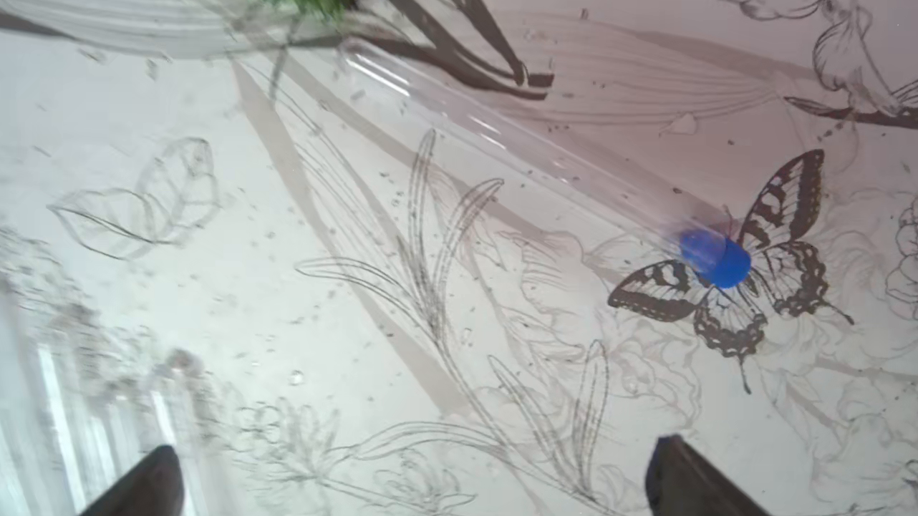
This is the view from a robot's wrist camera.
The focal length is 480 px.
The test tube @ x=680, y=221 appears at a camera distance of 7.2 inches.
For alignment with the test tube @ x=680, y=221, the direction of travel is right.
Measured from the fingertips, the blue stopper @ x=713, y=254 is 5.2 inches away.
